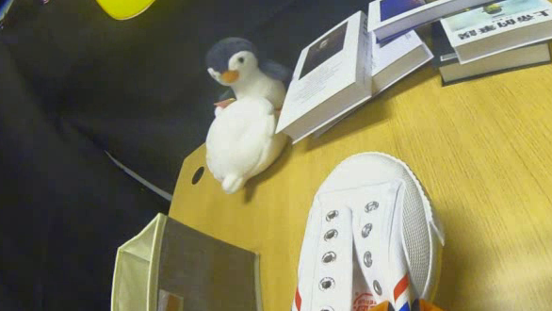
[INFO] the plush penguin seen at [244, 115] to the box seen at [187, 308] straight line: 14.3in
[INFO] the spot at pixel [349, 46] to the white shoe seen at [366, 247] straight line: 16.7in
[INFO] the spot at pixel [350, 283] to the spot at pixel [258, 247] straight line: 14.2in
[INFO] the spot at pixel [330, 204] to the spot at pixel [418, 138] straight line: 9.7in
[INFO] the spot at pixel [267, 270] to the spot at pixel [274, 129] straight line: 10.3in
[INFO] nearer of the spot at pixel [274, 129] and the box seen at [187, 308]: the box seen at [187, 308]
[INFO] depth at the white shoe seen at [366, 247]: 5.7in
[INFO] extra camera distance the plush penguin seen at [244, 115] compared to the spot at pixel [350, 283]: 16.3in
